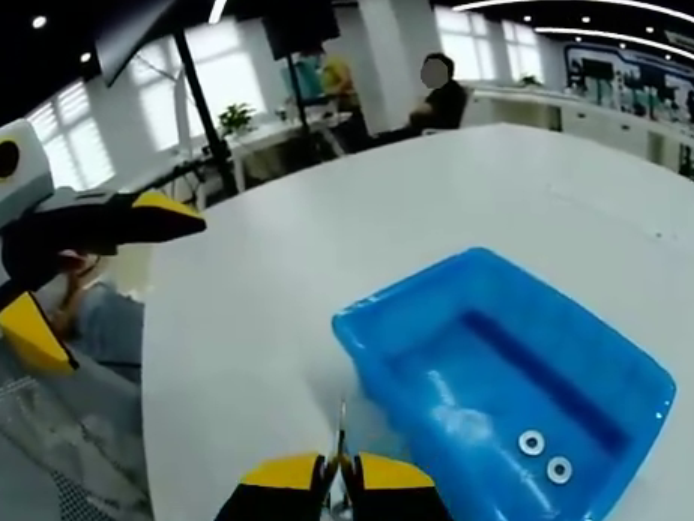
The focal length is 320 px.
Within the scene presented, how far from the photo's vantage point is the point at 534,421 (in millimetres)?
144

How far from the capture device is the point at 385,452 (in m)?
0.153

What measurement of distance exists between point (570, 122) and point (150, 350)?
2779 mm

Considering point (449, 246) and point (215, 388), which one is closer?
point (215, 388)

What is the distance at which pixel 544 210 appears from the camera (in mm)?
363

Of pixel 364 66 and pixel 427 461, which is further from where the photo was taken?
pixel 364 66

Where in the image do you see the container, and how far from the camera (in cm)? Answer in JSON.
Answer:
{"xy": [509, 380], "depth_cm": 17.2}

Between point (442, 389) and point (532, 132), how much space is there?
3.065 ft

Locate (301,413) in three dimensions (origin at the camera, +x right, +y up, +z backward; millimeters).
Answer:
(-29, -98, -185)

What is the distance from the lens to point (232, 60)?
128.93 inches

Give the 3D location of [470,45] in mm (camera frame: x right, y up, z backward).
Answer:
(2022, 3586, -4046)

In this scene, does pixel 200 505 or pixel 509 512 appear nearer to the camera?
pixel 509 512

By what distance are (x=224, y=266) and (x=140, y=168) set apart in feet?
12.950

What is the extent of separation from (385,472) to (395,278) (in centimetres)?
22.2

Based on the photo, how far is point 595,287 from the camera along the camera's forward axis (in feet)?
0.743

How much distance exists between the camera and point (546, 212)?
1.173 feet

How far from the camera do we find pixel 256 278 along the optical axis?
34.3 cm

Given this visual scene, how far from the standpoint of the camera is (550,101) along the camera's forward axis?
2.143 m
